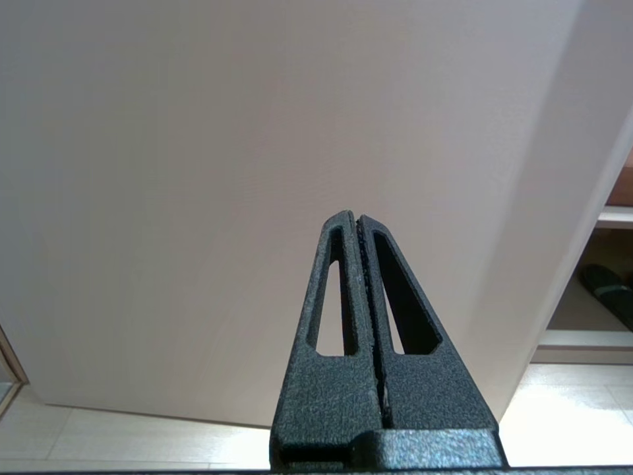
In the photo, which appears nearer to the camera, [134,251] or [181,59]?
[181,59]

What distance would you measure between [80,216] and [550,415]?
1014 mm

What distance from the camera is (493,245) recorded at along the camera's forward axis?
1.995ft

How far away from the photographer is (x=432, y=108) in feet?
1.67

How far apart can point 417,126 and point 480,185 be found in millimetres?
118

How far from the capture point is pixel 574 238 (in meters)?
0.59

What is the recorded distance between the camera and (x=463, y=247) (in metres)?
0.61

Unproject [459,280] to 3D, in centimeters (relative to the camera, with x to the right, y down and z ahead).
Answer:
(21.3, 6.3, 64.5)

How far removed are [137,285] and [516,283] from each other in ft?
1.91

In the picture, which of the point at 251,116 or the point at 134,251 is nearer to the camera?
the point at 251,116

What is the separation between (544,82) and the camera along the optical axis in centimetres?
48.7

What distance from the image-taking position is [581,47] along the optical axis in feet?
1.53

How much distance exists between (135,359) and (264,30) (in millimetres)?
613

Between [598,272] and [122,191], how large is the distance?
1255 millimetres

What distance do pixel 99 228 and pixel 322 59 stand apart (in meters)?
0.40

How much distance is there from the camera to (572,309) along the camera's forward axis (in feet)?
3.75

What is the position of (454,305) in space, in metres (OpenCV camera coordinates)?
(0.214, 0.105, 0.672)

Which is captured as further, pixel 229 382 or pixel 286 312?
pixel 229 382

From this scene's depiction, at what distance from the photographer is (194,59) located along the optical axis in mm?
485

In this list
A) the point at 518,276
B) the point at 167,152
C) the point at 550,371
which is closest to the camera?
the point at 167,152

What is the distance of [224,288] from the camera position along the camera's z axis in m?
0.67

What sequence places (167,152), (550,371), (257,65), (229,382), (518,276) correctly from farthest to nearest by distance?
(550,371), (229,382), (518,276), (167,152), (257,65)

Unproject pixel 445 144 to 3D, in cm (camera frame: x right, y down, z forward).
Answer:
(15.7, -11.4, 53.1)
